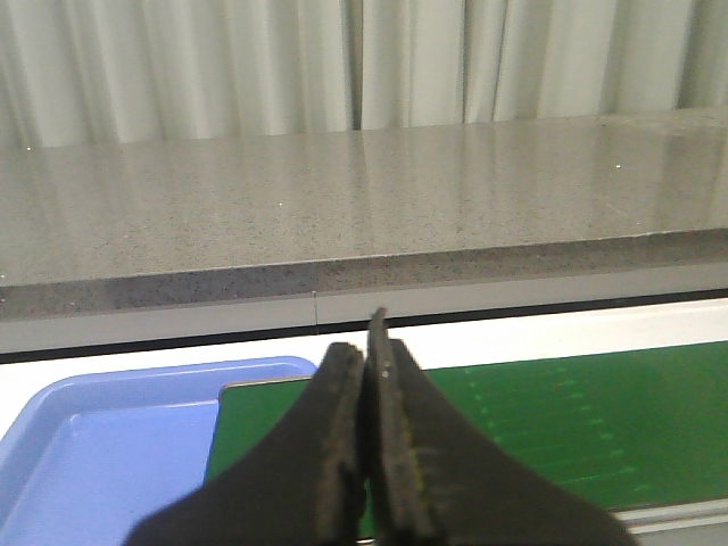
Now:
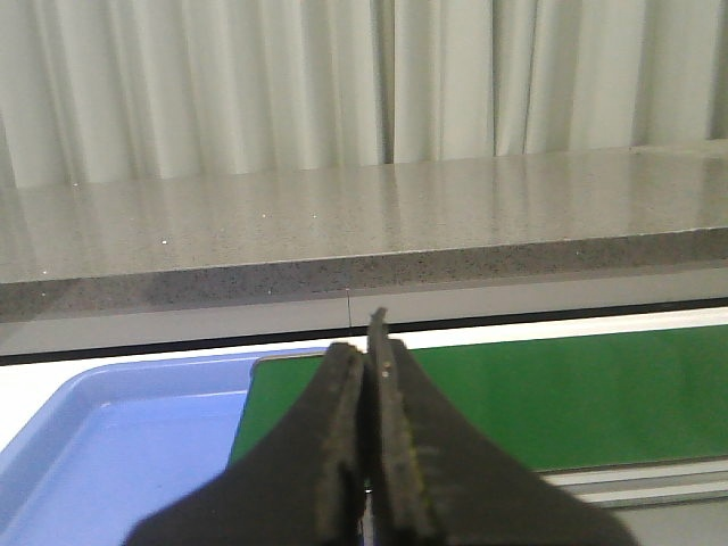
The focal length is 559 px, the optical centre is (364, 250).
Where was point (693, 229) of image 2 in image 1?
[649, 233]
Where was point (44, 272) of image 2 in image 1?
[3, 276]
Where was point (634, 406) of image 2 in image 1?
[579, 444]
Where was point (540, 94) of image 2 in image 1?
[511, 63]
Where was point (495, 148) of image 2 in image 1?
[464, 113]
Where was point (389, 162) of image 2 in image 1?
[357, 127]
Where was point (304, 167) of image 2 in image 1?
[269, 132]
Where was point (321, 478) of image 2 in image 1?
on the gripper
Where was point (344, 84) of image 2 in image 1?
[310, 49]
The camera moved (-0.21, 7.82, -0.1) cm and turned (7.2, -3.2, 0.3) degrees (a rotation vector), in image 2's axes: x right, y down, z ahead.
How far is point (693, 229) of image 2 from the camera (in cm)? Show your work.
Match in image 1: (649, 233)
Lens distortion: small
Corrected for the turn = (649, 233) rotated by (-7.2, 3.2, -0.3) degrees = (691, 302)
Disparity in y = 302 − 229 = 73 px
Pixels from centre = 302 − 250 = 52 px
Depth = (focal length × move down − pixels from centre × move ahead) ÷ disparity = (559 × 7.82 − 52 × (-0.1)) ÷ 73 = (4371.38 − (-5.2)) ÷ 73 = 4376.58 ÷ 73 = 60.0 cm
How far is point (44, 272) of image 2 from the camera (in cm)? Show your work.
Match in image 1: (3, 276)
Lens distortion: small
Corrected for the turn = (3, 276) rotated by (-7.2, 3.2, -0.3) degrees = (42, 347)
Disparity in y = 347 − 272 = 75 px
Pixels from centre = 347 − 250 = 97 px
Depth = (focal length × move down − pixels from centre × move ahead) ÷ disparity = (559 × 7.82 − 97 × (-0.1)) ÷ 75 = (4371.38 − (-9.7)) ÷ 75 = 4381.08 ÷ 75 = 58.4 cm
